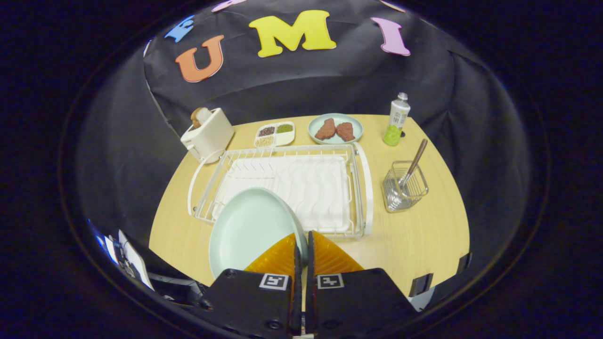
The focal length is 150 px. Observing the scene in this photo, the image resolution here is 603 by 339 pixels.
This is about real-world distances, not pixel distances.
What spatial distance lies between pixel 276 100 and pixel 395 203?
0.723 m

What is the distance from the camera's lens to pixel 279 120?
0.722 m

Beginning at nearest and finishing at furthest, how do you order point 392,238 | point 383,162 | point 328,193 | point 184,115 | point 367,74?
point 392,238 → point 328,193 → point 383,162 → point 367,74 → point 184,115

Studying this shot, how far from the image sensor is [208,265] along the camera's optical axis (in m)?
0.248

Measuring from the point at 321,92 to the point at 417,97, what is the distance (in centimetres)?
54.4

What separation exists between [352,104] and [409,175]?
566 millimetres

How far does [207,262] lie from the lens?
255 millimetres

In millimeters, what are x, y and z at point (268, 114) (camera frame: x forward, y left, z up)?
(748, 203, 367)

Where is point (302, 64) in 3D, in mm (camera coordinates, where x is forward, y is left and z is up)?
(506, 14, 561)

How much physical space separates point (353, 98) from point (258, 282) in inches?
32.15

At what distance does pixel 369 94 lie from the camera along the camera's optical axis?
612 millimetres

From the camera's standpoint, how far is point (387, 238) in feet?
0.894

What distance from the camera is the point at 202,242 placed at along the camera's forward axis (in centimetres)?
29.7

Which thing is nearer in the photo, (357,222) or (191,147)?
(357,222)

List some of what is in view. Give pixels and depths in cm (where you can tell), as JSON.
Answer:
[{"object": "wooden-handled spoon", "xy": [415, 162], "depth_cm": 26.9}, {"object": "basket", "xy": [403, 190]}, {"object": "matt wood-grain bench", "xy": [415, 235], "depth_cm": 25.7}, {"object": "bread slice", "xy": [200, 116], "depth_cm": 42.5}, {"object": "green-and-white bottle", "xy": [396, 119], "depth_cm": 37.9}, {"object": "white toaster", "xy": [207, 134], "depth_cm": 44.1}]

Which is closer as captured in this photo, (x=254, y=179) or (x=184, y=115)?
(x=254, y=179)

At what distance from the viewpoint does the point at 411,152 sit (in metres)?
0.432

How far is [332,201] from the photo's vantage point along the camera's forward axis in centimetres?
34.7
